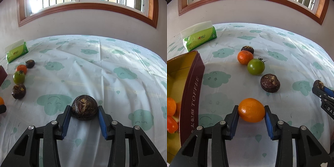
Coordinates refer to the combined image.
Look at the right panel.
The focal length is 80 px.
**Question:** Of the brown chestnut seen at (270,83) and the spot at pixel (213,69), which sits deeper in the scene?
A) the brown chestnut seen at (270,83)
B) the spot at pixel (213,69)
**Answer:** B

**Question:** Please tell me the depth of the green tissue pack seen at (200,36) as seen from the camera.
A) 44.4 cm
B) 20.9 cm
C) 9.8 cm
**Answer:** B

**Question:** Determine whether the orange citrus fruit seen at (251,110) is located at a distance greater than 20 cm from the camera.
A) No
B) Yes
**Answer:** A

